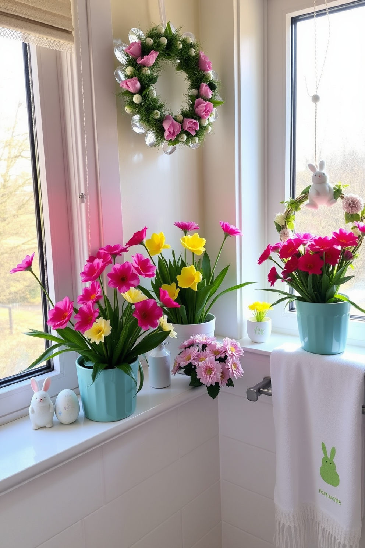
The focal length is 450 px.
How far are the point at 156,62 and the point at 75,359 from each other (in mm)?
840

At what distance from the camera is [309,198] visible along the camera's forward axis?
122 cm

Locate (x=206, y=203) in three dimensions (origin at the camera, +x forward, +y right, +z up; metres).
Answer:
(1.53, 0.08, 0.24)

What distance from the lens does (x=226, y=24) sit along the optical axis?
4.50 ft

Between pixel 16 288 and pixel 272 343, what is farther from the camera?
pixel 272 343

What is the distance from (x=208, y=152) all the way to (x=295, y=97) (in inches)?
13.1

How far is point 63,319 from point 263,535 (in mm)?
1043

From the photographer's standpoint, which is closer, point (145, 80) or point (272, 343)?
point (145, 80)

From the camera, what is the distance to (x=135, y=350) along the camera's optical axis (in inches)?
43.6

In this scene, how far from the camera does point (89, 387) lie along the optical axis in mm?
1067

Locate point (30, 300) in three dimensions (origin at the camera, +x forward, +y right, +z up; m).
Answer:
(1.17, -0.40, -0.07)

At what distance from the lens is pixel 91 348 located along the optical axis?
108cm

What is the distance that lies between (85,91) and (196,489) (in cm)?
122

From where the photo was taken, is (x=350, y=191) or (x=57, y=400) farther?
(x=350, y=191)

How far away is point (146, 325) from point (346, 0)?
1112 mm

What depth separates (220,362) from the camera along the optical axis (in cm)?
123

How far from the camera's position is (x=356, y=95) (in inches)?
52.7

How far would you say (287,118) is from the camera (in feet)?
4.84

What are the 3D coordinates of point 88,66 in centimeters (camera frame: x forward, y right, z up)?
(113, -24, 53)

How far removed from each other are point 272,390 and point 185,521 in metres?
0.51

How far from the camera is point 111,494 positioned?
1131 millimetres
